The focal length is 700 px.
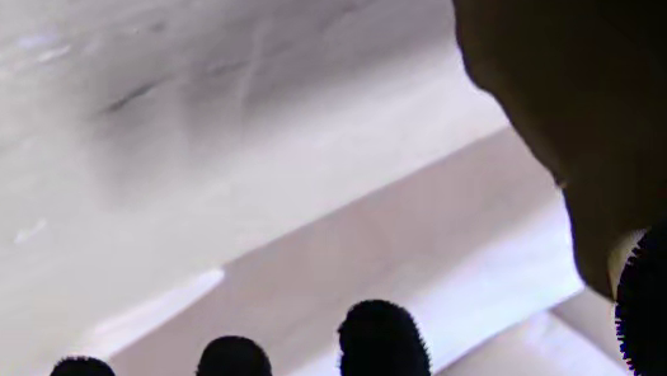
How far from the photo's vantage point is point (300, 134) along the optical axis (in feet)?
1.194

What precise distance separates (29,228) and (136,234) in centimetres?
8.0

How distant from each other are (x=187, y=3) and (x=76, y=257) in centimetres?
19.0

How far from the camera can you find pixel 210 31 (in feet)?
0.778

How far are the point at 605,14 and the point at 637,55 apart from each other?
0.065 ft

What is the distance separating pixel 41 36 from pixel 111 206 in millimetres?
141

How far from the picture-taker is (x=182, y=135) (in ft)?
0.968

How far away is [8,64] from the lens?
19.4cm

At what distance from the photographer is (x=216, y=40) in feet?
0.800

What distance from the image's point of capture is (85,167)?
0.273 m

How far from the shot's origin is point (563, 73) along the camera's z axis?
0.275 meters

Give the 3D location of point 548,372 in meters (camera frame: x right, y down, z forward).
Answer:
(0.159, 0.140, 0.537)

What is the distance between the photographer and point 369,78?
1.131 feet

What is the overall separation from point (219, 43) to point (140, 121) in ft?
0.151

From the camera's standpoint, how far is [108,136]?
26.1 centimetres

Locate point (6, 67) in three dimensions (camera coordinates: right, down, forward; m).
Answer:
(-0.095, -0.035, 0.195)

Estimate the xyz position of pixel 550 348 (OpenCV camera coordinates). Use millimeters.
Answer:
(163, 124, 545)
